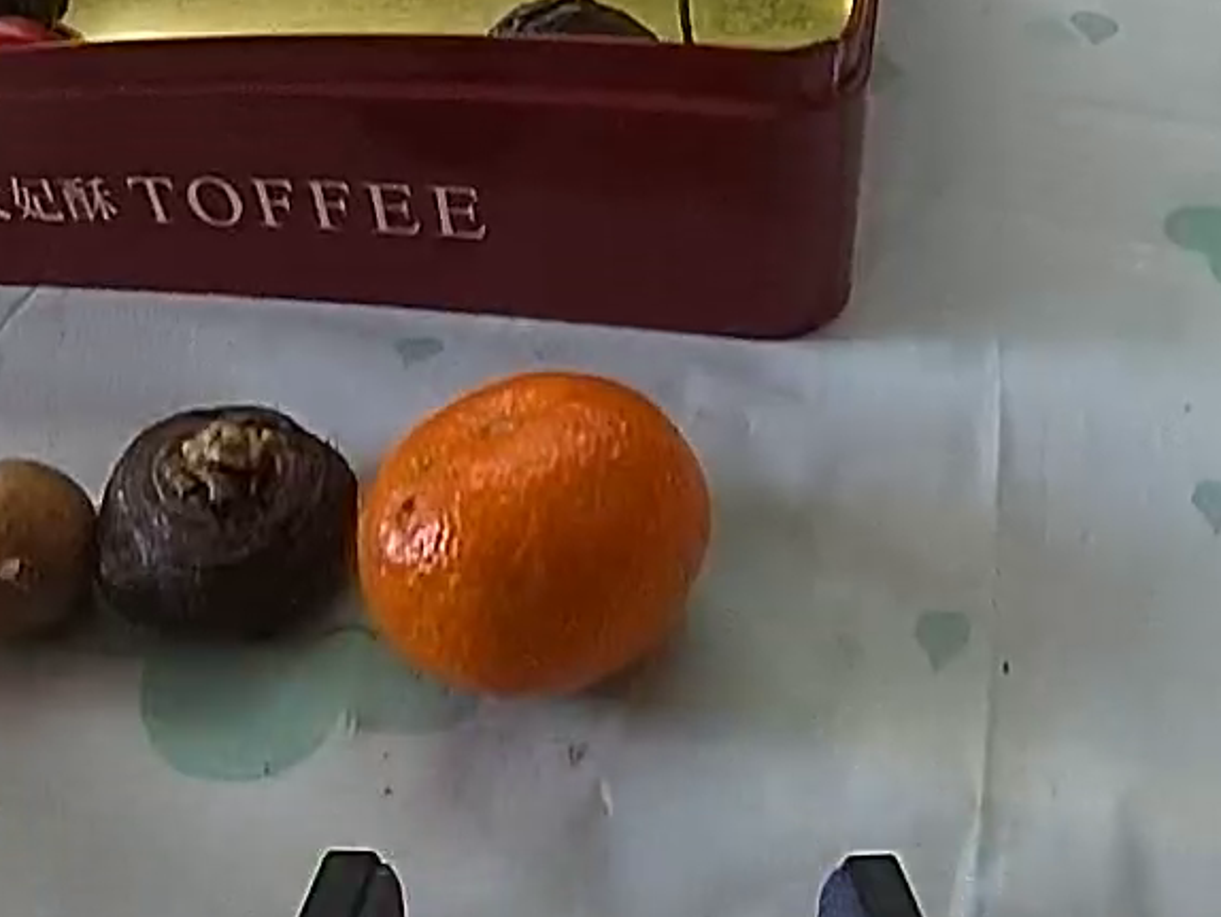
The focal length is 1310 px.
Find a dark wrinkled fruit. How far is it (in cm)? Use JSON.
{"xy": [230, 509], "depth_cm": 16.3}
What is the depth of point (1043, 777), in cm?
15.5
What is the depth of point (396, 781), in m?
0.16
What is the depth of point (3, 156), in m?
0.20
